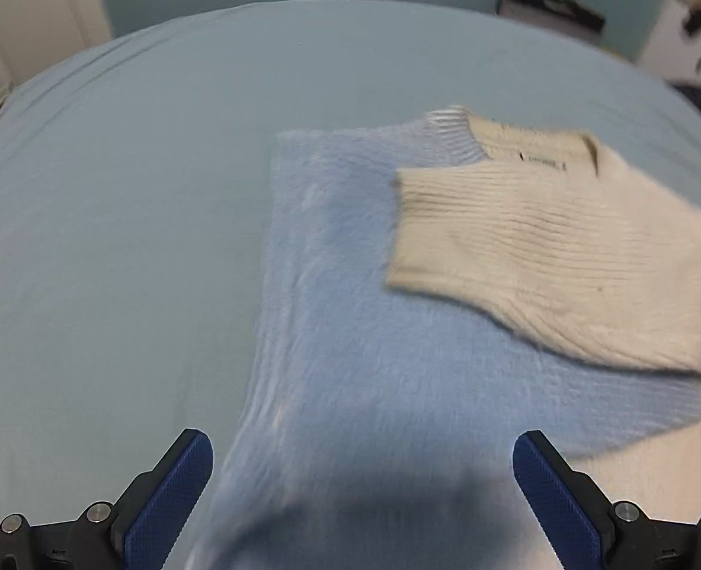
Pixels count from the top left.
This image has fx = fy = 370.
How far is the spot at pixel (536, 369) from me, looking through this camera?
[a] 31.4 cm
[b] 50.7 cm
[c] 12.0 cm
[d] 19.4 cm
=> [d]
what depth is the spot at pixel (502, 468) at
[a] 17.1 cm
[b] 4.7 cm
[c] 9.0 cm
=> [a]
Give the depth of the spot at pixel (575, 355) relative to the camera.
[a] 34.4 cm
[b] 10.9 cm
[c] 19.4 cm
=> [c]
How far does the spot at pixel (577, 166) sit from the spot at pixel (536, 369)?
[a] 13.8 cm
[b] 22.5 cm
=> [b]
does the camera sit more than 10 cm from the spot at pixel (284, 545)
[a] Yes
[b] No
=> [a]
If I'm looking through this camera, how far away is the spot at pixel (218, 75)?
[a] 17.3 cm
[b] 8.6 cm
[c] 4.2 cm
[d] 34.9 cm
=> [d]
